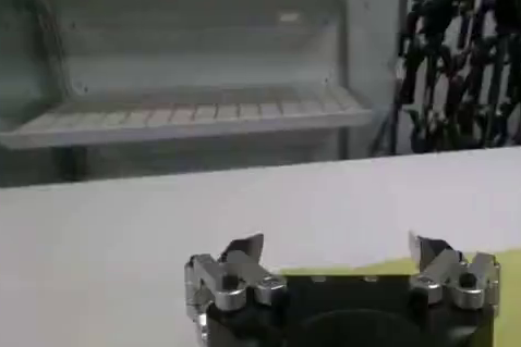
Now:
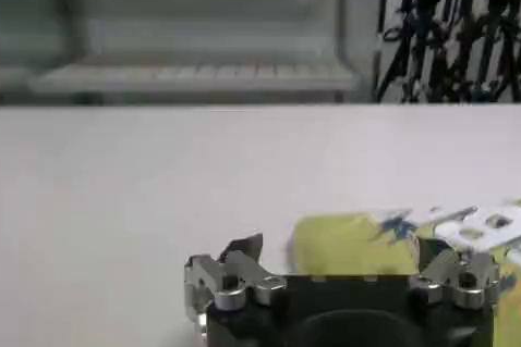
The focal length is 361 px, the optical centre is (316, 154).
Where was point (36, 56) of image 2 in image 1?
[8, 103]
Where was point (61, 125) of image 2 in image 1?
[44, 214]
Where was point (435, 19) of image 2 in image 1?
[444, 44]
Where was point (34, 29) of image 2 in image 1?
[5, 74]
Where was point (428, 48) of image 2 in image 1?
[443, 75]
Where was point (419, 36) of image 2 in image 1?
[429, 63]
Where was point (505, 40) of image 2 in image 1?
[512, 61]
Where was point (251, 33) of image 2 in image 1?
[247, 66]
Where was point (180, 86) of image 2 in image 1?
[177, 132]
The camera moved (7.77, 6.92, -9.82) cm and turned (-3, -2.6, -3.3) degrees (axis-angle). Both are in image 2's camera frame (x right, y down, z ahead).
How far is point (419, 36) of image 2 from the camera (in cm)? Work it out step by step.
In image 1: (429, 63)
Lens distortion: small
Without the rotation = (429, 63) rotated by (3, 2.6, 3.3) degrees = (455, 48)
Parallax in x = 455 - 419 = 36 px
Pixels from centre = 455 - 316 = 139 px
Depth = (focal length * move right - pixels from centre * move ahead) / parallax = (361 * 7.77 - 139 * (-9.82)) / 36 = (2804.97 - (-1364.98)) / 36 = 4169.95 / 36 = 115.8 cm
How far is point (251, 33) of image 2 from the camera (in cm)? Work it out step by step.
In image 1: (247, 66)
Lens distortion: small
Without the rotation = (247, 66) rotated by (3, 2.6, 3.3) degrees = (269, 43)
Parallax in x = 269 - 251 = 18 px
Pixels from centre = 269 - 316 = -47 px
Depth = (focal length * move right - pixels from centre * move ahead) / parallax = (361 * 7.77 - (-47) * (-9.82)) / 18 = (2804.97 - 461.54) / 18 = 2343.43 / 18 = 130.2 cm
